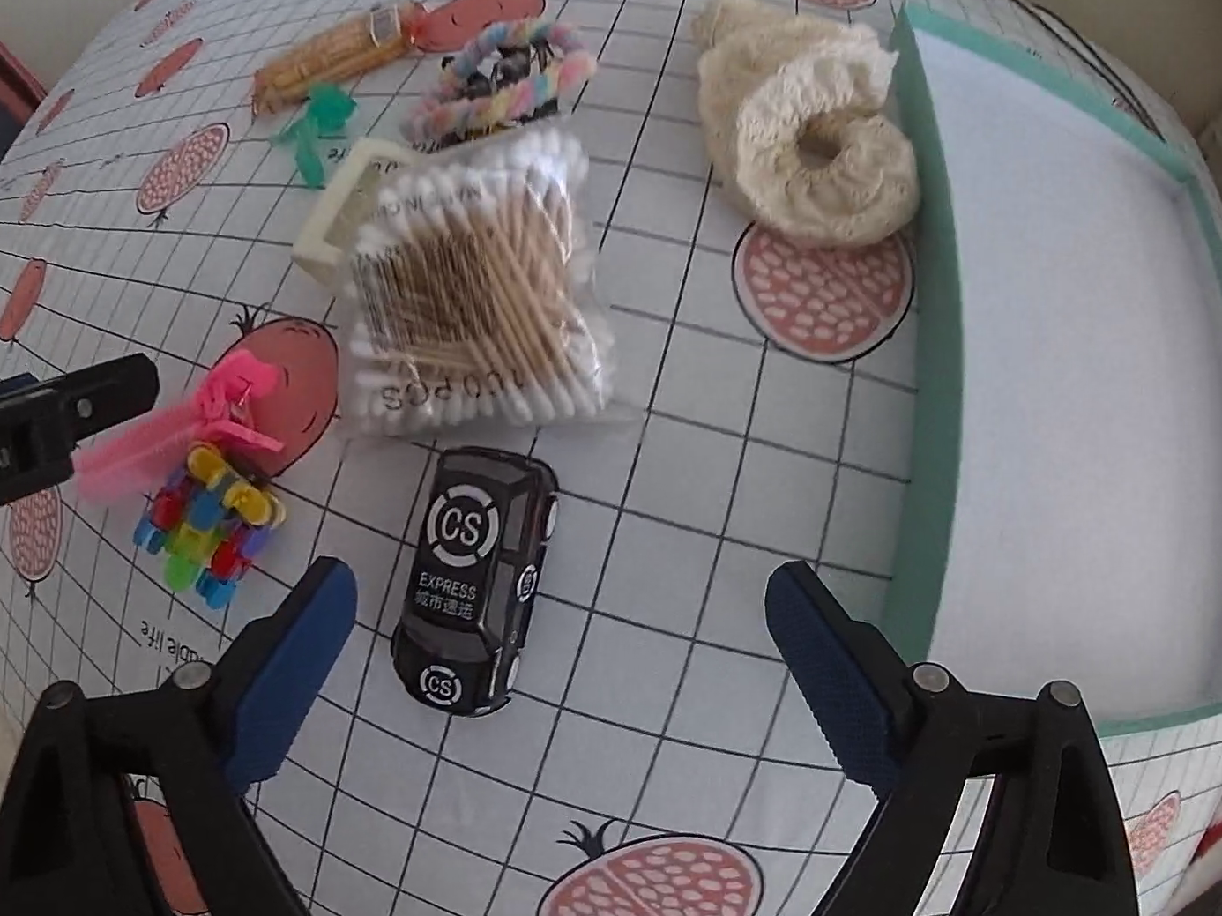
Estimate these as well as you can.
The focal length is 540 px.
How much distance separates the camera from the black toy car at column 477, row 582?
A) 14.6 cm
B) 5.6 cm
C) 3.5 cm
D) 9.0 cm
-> A
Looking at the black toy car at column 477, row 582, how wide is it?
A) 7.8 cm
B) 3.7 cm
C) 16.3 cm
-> B
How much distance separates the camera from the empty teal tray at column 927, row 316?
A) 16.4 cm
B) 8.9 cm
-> A
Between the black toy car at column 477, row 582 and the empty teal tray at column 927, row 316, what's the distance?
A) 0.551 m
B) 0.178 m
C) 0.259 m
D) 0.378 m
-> B
